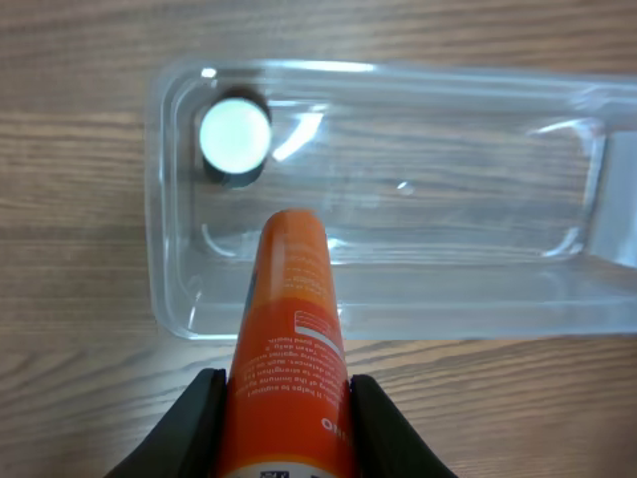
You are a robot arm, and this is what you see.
Can you see whether the surface at (596, 230) or the surface at (293, 413) is farther from the camera? Use a full sentence.
Answer: Of the surface at (596, 230) and the surface at (293, 413), the camera is farther from the surface at (596, 230).
Measure the straight-line distance from the surface at (293, 413) to the surface at (596, 230). (in inches) Use a full sentence.
Answer: The distance separating the surface at (293, 413) and the surface at (596, 230) is roughly 13.5 inches.
Any idea how far the surface at (203, 396) is from the surface at (279, 138) in inches? Use a full sentence.
Answer: The straight-line distance between the surface at (203, 396) and the surface at (279, 138) is 9.1 inches.
Check if the surface at (279, 138) is closer to camera than the surface at (629, 299).
Answer: yes
Give an estimate of the distance between the surface at (394, 37) and the surface at (437, 250). (in inches) Use a full sentence.
Answer: The estimated distance from the surface at (437, 250) to the surface at (394, 37) is 6.0 inches.
Tell me how far into the scene the surface at (394, 37) sits, measured from the camera. (in inches) Use a full sentence.
Answer: The surface at (394, 37) appears at a camera distance of 11.3 inches.
how far away is the surface at (437, 250) from the camera in this shot
(in inches) Use a full sentence.
Answer: The distance between the lens and the surface at (437, 250) is 12.9 inches.
